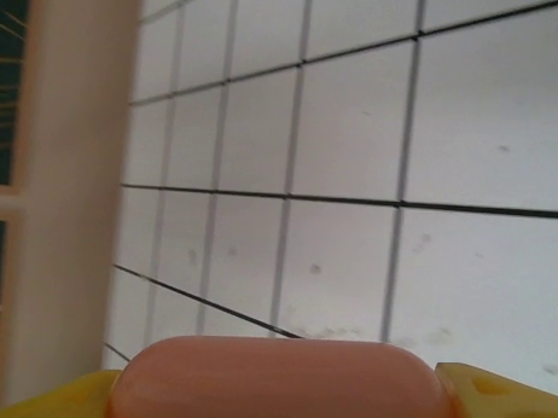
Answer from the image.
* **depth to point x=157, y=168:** 523 mm
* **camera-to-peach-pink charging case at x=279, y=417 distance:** 71 mm
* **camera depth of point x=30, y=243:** 596 mm
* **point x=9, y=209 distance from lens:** 579 mm
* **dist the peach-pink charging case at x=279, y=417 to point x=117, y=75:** 660 mm
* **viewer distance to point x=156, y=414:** 71 mm
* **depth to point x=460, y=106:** 262 mm
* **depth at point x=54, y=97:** 605 mm
